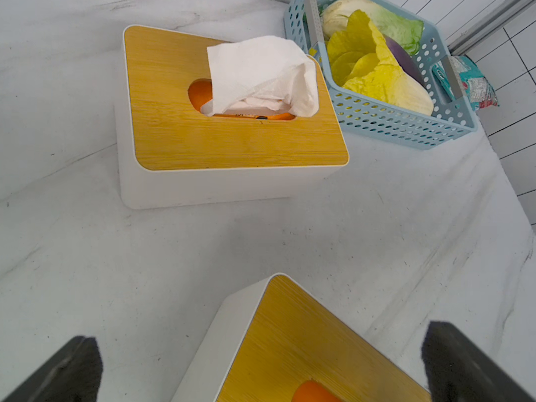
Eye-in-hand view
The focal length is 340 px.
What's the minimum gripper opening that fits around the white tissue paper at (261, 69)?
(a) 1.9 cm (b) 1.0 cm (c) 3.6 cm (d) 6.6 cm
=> (d)
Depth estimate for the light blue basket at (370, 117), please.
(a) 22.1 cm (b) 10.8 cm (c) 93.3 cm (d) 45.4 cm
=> (d)
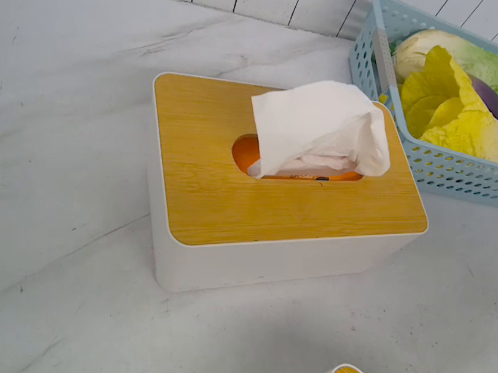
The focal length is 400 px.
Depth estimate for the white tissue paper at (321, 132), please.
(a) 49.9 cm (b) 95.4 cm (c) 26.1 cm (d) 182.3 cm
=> (c)
